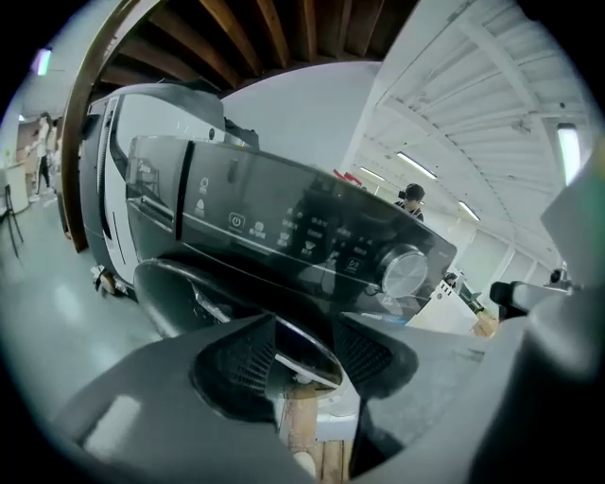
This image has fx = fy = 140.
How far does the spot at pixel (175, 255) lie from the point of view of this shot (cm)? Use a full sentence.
The spot at pixel (175, 255) sits 16.8 cm from the camera.
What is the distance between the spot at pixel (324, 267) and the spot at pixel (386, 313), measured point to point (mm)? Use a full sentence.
Measured in 3D, the distance from the spot at pixel (324, 267) to the spot at pixel (386, 313) is 131 mm.
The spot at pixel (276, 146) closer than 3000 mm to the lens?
Yes.
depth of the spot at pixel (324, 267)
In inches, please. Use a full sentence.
The spot at pixel (324, 267) sits 6.1 in from the camera.
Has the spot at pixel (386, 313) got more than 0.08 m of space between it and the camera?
Yes.
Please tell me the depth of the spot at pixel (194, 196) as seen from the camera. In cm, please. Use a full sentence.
The spot at pixel (194, 196) has a depth from the camera of 13.6 cm.
